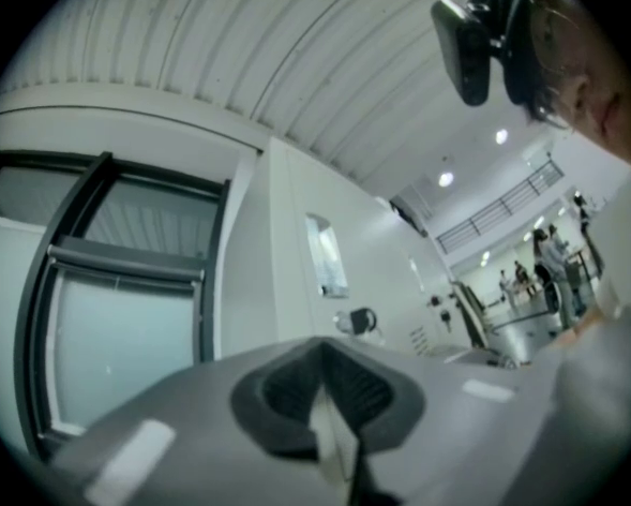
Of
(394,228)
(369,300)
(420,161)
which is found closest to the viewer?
(369,300)

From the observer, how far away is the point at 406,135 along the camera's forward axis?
1201 millimetres

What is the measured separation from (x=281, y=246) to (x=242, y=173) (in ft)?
2.81

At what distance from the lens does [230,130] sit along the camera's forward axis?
834 millimetres

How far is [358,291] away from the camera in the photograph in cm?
18.2

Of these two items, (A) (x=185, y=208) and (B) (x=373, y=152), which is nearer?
(A) (x=185, y=208)

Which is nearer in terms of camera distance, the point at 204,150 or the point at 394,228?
the point at 394,228

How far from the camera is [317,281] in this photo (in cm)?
15.3

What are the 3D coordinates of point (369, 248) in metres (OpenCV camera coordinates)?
(0.086, -0.008, 0.252)

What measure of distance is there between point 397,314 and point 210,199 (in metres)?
1.31

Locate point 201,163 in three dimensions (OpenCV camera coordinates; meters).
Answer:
(-0.753, -0.597, 0.873)

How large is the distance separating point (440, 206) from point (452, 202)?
0.50 m

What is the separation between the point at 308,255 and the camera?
162 millimetres

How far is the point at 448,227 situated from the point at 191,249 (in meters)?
7.45

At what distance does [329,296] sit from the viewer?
15.2 centimetres

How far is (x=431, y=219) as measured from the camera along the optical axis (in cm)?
569.1

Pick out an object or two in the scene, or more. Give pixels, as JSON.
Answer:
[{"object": "ribbed white ceiling", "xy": [223, 47]}]

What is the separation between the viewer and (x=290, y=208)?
0.18 meters
